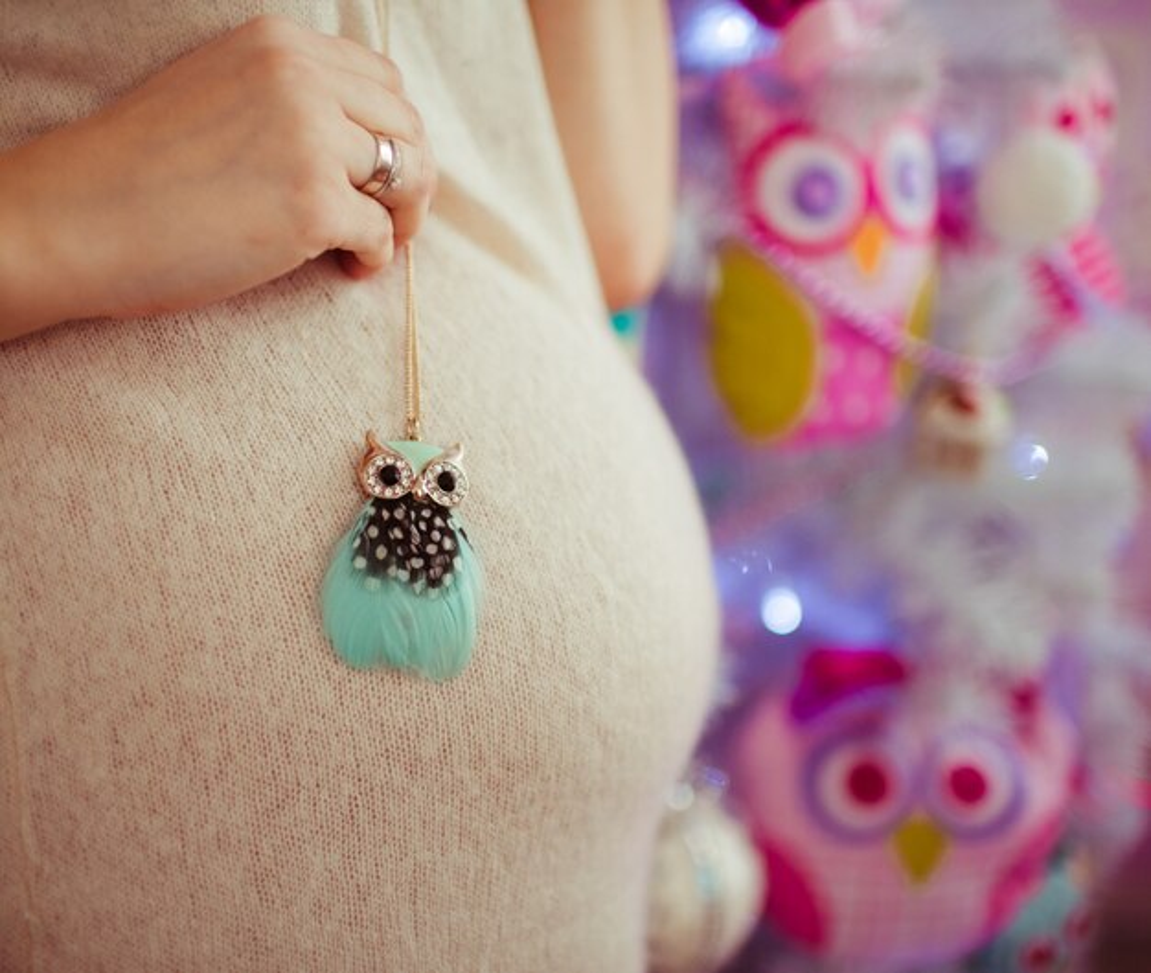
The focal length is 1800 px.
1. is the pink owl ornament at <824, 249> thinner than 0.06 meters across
no
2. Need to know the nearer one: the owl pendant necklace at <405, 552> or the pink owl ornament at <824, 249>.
the owl pendant necklace
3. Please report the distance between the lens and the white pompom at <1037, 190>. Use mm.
866 millimeters
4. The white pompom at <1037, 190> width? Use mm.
60 millimeters
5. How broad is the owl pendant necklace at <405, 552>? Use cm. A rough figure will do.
4 centimeters
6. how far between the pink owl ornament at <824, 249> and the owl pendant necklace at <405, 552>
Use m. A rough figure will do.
0.36 meters
